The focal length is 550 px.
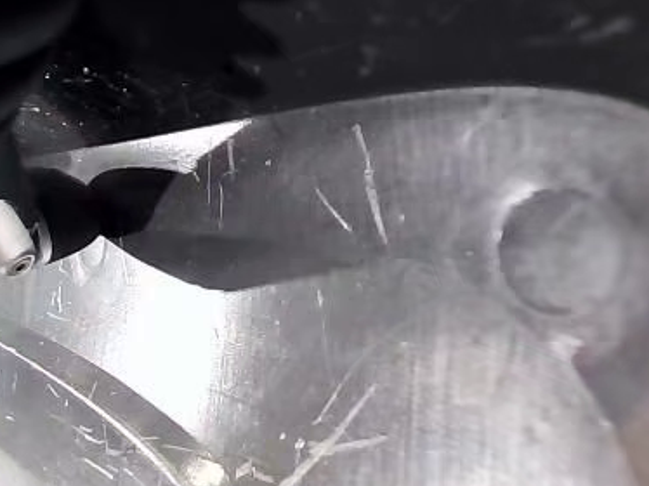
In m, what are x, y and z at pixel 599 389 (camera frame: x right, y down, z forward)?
(0.039, 0.021, 0.090)

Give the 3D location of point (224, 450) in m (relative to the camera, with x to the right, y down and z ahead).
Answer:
(-0.019, 0.039, 0.103)

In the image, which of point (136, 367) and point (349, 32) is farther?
point (136, 367)

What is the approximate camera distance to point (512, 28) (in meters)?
0.083

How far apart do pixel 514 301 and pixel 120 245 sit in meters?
0.075

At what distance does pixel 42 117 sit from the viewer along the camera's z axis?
0.340 ft

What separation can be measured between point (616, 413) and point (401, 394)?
2.9 cm

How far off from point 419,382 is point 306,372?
0.76 inches

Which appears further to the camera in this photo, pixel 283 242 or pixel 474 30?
pixel 283 242

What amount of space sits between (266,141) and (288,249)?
0.070ft

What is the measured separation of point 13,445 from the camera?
0.402 ft

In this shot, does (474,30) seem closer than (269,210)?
Yes

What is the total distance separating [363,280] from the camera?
0.102 m

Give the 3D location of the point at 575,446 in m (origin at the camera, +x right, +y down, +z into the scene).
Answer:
(0.035, 0.029, 0.089)

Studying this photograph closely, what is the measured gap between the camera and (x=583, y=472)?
88 mm

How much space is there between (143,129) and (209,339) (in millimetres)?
44

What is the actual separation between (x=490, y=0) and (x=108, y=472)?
110 mm

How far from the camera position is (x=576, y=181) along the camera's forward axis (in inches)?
3.64

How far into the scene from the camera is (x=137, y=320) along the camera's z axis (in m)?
0.110

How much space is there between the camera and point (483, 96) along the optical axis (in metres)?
0.097

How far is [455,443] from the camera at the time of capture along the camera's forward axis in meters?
0.093
